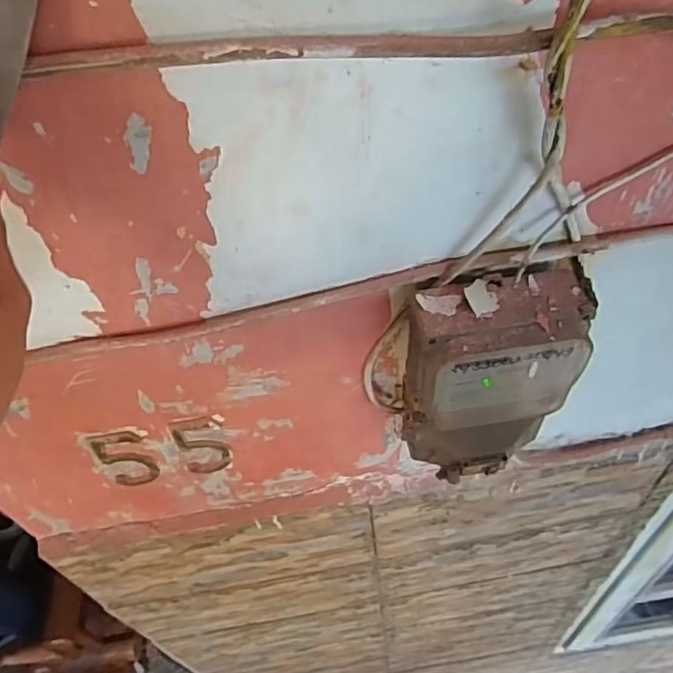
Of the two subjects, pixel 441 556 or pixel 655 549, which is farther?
pixel 655 549

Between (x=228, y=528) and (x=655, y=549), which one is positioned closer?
(x=228, y=528)

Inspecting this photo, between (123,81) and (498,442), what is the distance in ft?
1.36

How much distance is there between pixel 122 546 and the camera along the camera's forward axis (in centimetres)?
69.4

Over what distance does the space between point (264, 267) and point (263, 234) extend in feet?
0.10

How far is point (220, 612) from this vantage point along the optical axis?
0.90 meters

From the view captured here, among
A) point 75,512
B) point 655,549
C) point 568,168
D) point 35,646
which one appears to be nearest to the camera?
point 568,168

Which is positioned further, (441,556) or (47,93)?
(441,556)

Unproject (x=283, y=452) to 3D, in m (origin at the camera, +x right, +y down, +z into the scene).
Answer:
(-0.057, 0.127, 0.611)

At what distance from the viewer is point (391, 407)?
0.55 m

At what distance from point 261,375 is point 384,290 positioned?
0.14 metres

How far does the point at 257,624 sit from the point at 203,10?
3.117ft

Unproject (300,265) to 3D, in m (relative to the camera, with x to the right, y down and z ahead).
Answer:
(-0.027, -0.053, 0.418)

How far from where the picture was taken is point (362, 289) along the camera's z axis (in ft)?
1.43

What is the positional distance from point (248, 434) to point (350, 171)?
0.31 metres

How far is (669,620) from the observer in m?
1.33

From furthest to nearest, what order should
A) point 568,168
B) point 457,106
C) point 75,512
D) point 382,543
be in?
point 382,543, point 75,512, point 568,168, point 457,106

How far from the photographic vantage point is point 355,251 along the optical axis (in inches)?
16.28

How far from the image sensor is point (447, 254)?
426mm

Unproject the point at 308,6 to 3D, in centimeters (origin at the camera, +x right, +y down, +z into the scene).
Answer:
(-1.5, -17.1, 29.1)

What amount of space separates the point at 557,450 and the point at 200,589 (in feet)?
1.76

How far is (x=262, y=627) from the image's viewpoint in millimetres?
974

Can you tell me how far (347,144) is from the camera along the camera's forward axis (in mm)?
353
